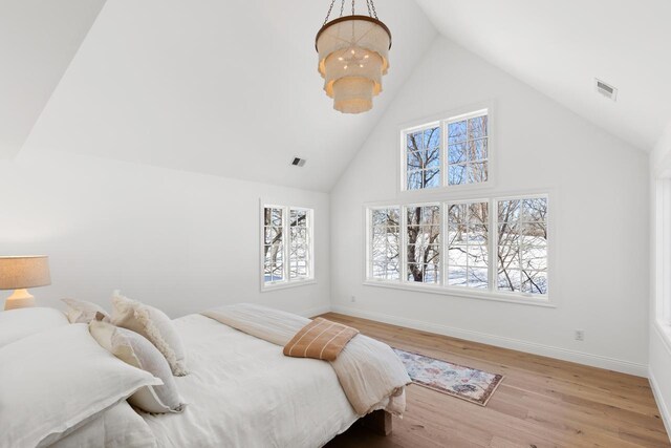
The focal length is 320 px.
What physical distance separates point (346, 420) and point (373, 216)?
3801 millimetres

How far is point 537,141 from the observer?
12.3 feet

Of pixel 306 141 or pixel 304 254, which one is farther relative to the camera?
pixel 304 254

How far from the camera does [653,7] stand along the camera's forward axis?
149 cm

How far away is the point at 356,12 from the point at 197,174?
2.65 metres

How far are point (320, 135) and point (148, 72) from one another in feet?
7.49

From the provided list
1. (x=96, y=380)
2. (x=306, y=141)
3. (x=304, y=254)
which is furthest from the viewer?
(x=304, y=254)

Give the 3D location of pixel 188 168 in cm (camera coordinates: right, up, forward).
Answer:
(-181, 68, 394)

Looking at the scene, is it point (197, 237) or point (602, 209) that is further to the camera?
point (197, 237)

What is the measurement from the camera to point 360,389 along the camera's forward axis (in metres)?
1.88

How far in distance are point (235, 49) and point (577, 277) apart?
13.9 ft

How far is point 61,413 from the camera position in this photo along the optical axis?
0.98 metres

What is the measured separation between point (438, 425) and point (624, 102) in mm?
2860

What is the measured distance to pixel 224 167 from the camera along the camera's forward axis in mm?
4215

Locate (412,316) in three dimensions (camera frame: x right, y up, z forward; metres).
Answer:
(1.13, -1.35, 4.70)

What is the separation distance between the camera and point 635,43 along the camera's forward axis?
180 cm

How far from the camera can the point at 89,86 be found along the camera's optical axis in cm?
271

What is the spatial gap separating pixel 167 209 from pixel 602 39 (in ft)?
13.7

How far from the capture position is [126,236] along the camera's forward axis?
3449 millimetres

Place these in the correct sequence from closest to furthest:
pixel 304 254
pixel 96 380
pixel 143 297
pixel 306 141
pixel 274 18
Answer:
1. pixel 96 380
2. pixel 274 18
3. pixel 143 297
4. pixel 306 141
5. pixel 304 254

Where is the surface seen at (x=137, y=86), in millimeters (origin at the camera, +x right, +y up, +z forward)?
(-1778, 1236, 2885)

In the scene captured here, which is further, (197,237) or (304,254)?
(304,254)

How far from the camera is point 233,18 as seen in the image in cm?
283
